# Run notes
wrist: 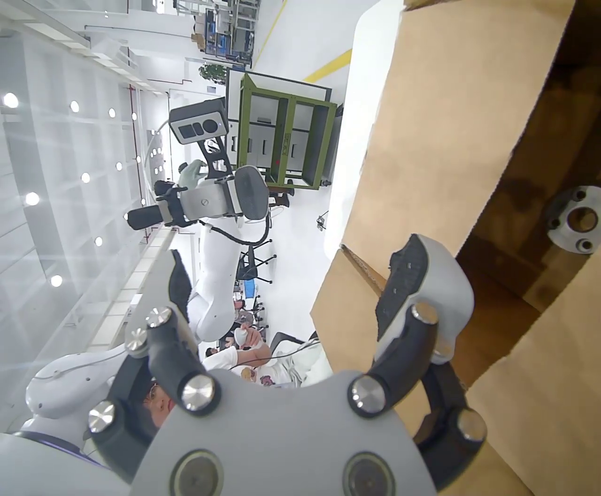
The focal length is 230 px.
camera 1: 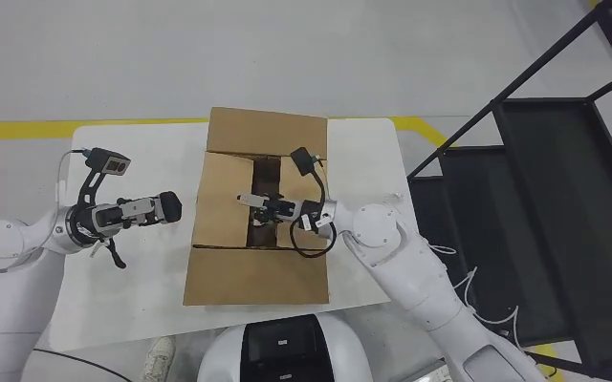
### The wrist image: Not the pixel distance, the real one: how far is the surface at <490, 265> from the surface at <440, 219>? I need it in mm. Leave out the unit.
149

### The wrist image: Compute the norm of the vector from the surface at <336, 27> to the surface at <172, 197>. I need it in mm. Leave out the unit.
2320

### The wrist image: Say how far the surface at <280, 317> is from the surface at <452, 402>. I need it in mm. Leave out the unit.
3391

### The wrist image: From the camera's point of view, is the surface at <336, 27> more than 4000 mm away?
nope

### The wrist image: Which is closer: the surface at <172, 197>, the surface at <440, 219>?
surface at <440, 219>

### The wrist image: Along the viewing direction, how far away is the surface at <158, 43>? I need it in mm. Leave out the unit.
4773

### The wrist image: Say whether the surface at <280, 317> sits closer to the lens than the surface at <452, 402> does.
nope

